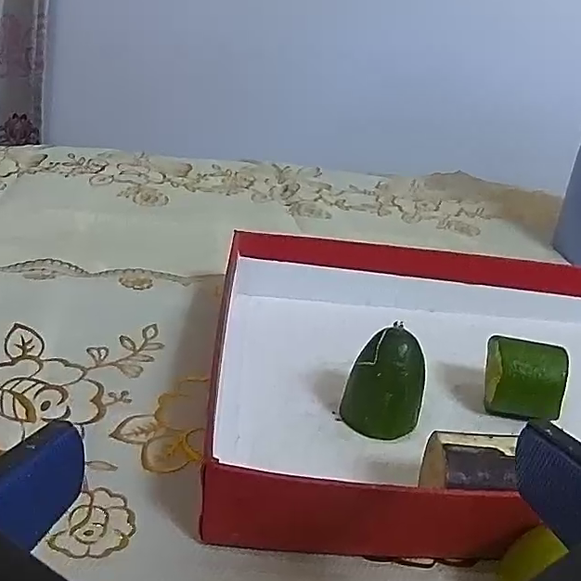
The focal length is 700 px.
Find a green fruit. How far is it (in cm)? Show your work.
Pixel: (387, 379)
Endpoints: (371, 437), (404, 327)
Apparent span = sqrt((404 - 371)^2 + (437 - 327)^2) = 115 px
Actual span: about 4.5 cm
Distance from the camera = focal length * actual span / apparent span = 700 * 4.5 / 115 = 27.4 cm
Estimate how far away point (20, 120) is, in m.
1.260
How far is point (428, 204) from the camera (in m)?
0.568
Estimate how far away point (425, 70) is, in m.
1.081
